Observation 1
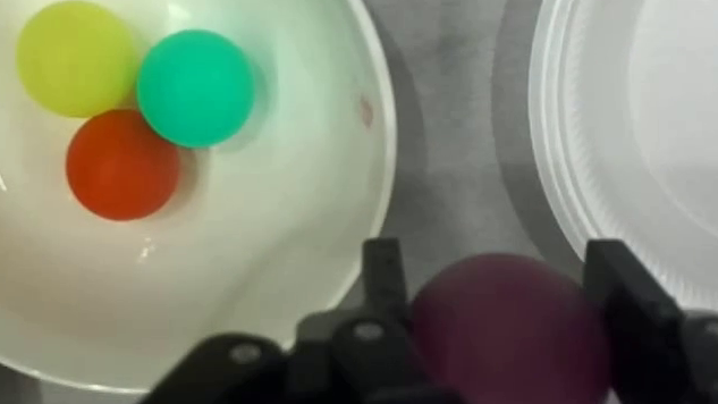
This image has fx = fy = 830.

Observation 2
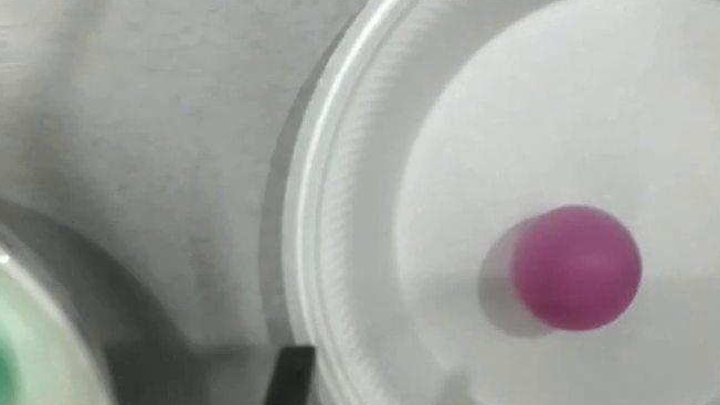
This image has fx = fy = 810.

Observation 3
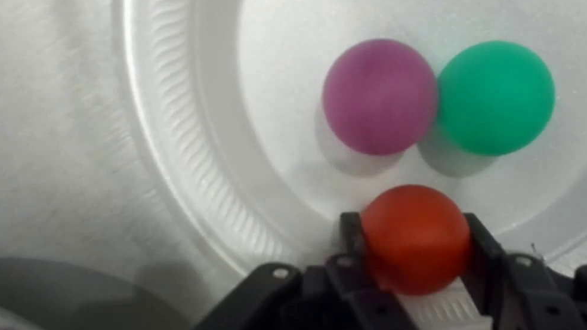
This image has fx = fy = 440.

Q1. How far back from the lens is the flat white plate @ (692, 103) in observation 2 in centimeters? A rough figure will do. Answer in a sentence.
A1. Measured from the camera, the flat white plate @ (692, 103) in observation 2 is 27 centimeters away.

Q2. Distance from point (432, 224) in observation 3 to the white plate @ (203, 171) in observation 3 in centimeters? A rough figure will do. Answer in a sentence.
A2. In the real scene, the white plate @ (203, 171) in observation 3 and point (432, 224) in observation 3 are separated by 8 centimeters, point to point.

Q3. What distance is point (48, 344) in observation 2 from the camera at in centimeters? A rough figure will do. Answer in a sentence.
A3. Along the camera's viewing axis, point (48, 344) in observation 2 is 24 centimeters out.

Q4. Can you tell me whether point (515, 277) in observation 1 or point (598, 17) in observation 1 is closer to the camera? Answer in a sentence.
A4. Weighing point (515, 277) in observation 1 against point (598, 17) in observation 1 for camera distance, the nearer is point (515, 277) in observation 1.

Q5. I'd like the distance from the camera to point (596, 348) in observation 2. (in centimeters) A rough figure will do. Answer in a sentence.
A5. The z-distance from the camera to point (596, 348) in observation 2 is 28 centimeters.

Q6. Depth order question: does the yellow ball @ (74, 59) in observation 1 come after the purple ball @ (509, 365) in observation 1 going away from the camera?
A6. yes

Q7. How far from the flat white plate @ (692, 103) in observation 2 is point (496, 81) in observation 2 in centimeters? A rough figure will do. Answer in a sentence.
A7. The distance separating point (496, 81) in observation 2 and the flat white plate @ (692, 103) in observation 2 is roughly 7 centimeters.

